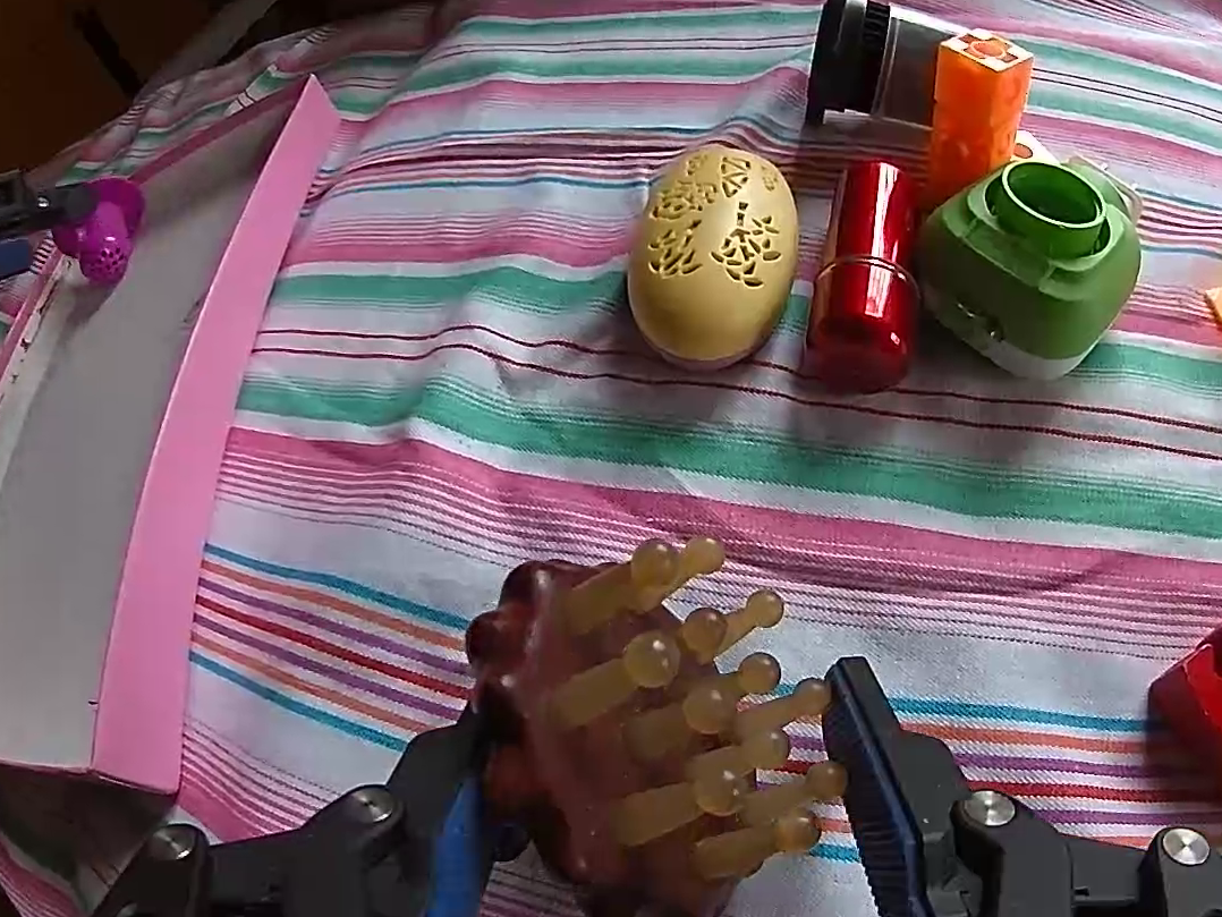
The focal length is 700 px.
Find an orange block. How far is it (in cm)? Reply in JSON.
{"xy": [977, 115], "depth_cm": 15.6}
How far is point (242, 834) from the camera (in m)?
0.13
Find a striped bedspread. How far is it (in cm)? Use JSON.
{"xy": [909, 466], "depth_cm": 15.5}
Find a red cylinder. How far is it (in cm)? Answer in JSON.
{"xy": [864, 273], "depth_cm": 15.7}
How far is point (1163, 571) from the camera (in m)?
0.13
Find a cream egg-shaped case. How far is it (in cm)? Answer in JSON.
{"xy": [714, 256], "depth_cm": 16.1}
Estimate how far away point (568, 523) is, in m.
0.16
